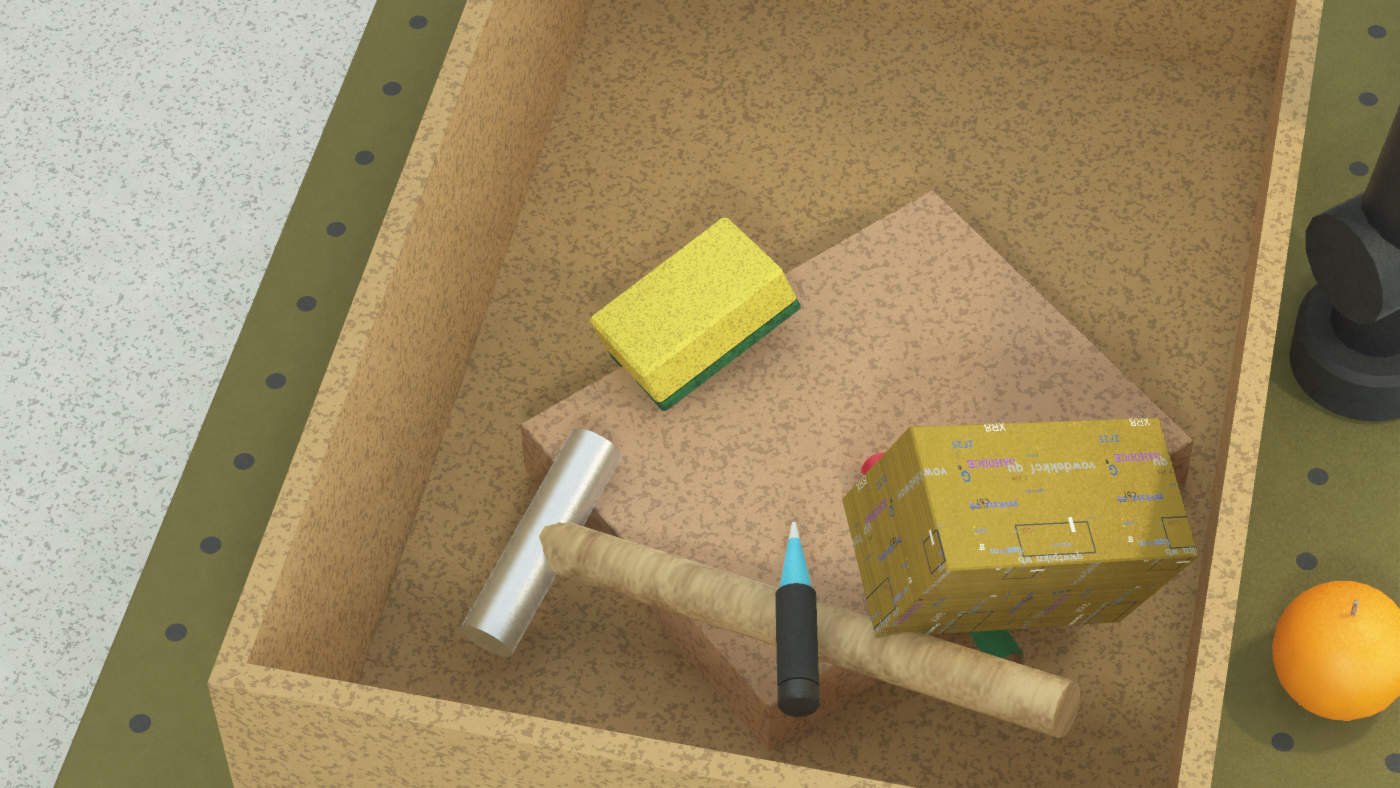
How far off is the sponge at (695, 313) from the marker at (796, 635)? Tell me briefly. 0.7 feet
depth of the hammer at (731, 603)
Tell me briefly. Approximately 4.5 feet.
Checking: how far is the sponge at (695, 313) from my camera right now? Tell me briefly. Depth: 4.9 feet.
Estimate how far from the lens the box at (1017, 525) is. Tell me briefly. Around 4.3 feet.
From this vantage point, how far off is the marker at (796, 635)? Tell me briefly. Maybe 4.4 feet.
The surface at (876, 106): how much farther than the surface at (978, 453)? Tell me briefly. The surface at (876, 106) is farther by 1.2 feet.
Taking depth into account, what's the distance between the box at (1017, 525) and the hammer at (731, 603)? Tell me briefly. 0.5 feet or so.
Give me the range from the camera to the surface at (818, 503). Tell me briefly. It's roughly 4.8 feet from the lens.
